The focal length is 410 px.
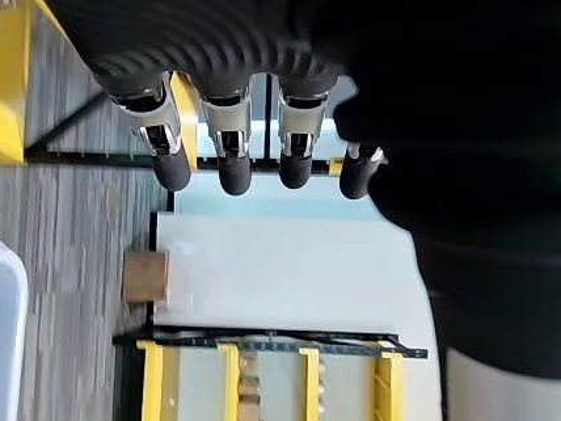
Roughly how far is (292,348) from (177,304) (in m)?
0.563

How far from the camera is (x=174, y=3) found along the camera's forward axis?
0.082 m

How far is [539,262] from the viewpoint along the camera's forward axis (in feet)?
0.204

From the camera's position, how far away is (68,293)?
4.048 ft

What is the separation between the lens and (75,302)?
4.163ft

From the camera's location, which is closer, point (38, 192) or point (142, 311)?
point (38, 192)

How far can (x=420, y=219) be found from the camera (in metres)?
0.073

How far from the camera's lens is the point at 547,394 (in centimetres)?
6.9

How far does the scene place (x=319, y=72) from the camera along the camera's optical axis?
0.111m

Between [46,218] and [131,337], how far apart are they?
0.630 meters

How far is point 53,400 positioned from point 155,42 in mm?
1347

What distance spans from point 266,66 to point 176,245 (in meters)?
1.823

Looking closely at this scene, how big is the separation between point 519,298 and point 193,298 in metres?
1.807

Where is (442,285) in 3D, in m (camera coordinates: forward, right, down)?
(0.075, 0.029, 0.014)

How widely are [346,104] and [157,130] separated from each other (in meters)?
0.086

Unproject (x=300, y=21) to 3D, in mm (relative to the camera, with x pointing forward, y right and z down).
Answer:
(77, 3, -32)

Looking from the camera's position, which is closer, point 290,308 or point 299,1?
point 299,1

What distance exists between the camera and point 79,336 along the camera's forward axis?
1.268 m

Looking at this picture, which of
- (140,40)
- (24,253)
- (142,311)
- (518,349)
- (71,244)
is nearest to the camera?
(518,349)

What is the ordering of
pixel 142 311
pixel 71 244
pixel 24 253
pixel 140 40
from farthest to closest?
pixel 142 311, pixel 71 244, pixel 24 253, pixel 140 40

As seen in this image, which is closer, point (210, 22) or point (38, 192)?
point (210, 22)

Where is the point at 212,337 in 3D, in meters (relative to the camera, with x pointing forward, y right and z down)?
(1.654, -0.284, 0.535)

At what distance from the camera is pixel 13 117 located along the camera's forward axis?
0.842 m
